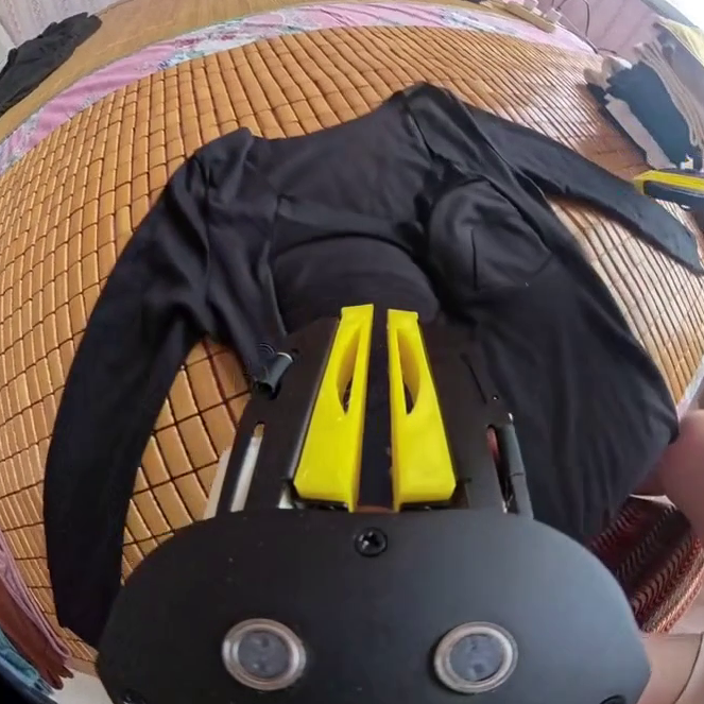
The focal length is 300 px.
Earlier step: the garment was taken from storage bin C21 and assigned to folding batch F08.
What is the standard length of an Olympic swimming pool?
An Olympic swimming pool is 50 metres long.
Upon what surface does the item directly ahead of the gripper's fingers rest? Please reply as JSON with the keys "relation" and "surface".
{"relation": "on", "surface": "brown mat made of small rectangular tiles"}
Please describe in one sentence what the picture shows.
A gripper with yellow fingers is positioned over a black long-sleeved top laid out on a brown tiled mat, with other fabric items around the edges.
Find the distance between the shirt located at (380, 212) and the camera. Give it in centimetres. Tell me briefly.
The camera is separated from the shirt located at (380, 212) by 26.2 centimeters.
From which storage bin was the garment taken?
The garment was taken from storage bin C21.
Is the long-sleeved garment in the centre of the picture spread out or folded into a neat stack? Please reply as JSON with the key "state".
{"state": "spread out"}
